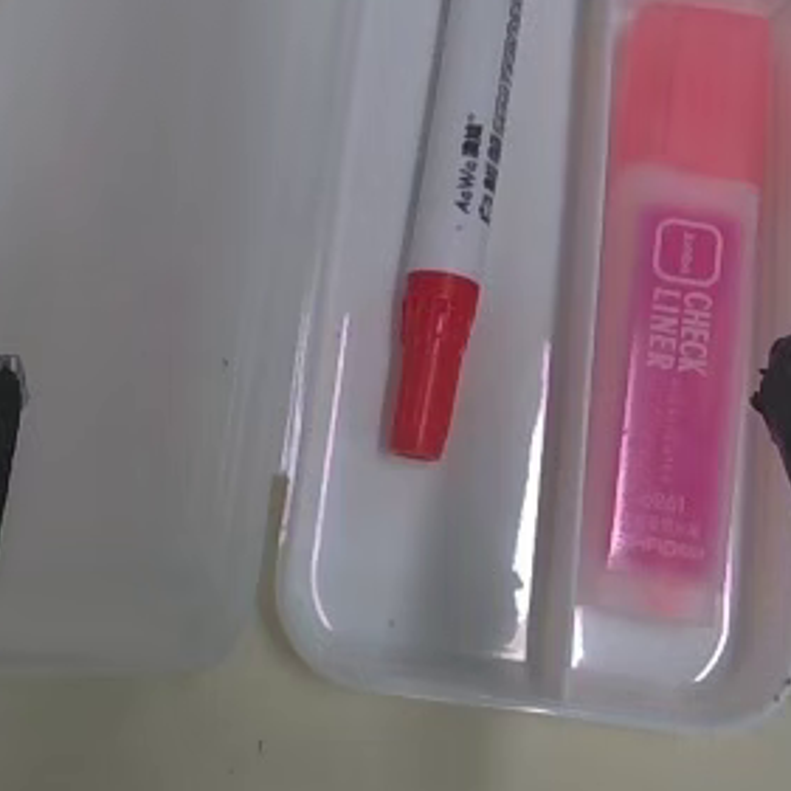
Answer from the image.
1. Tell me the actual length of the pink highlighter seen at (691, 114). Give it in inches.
4.5 in
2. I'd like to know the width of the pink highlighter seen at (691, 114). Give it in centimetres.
2.5 cm
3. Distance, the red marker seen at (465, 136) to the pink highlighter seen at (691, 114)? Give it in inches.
1.6 in
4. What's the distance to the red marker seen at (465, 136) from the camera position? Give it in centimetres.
19.4 cm
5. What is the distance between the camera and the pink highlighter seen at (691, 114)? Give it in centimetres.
19.3 cm
